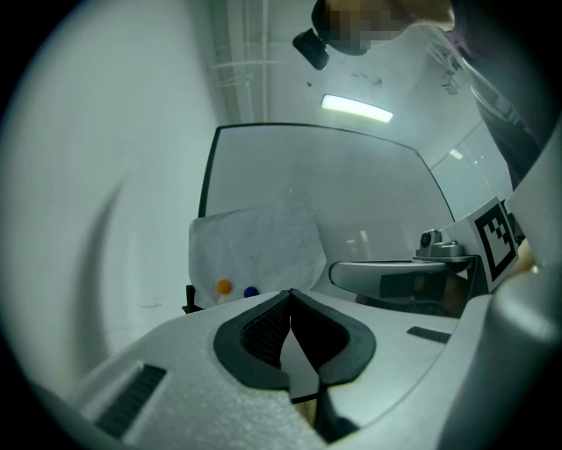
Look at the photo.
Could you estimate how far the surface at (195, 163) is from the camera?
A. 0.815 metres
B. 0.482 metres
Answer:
A. 0.815 metres
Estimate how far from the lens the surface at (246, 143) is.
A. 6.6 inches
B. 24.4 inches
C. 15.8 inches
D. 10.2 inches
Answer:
C. 15.8 inches
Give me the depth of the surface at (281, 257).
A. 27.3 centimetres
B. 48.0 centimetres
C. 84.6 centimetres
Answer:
A. 27.3 centimetres
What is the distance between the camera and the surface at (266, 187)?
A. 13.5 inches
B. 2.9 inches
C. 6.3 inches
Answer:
A. 13.5 inches
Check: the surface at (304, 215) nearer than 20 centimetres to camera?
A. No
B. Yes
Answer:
A. No
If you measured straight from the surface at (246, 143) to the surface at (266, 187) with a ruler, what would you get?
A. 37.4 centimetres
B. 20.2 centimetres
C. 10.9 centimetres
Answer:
B. 20.2 centimetres
